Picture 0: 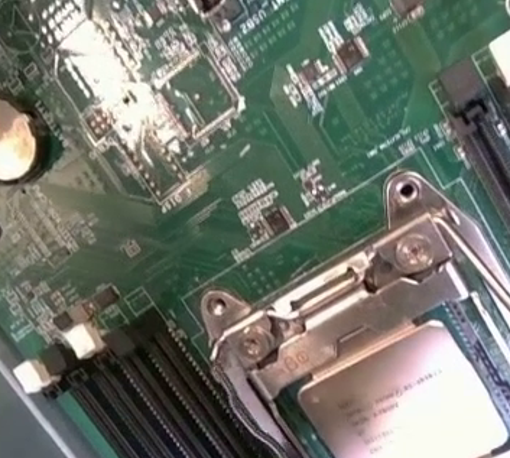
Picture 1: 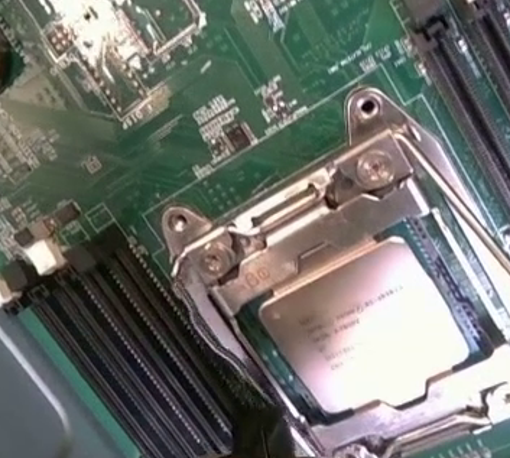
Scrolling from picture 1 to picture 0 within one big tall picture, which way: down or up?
up
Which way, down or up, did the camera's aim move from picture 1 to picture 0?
up
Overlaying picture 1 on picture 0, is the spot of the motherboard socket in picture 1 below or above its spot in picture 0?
above
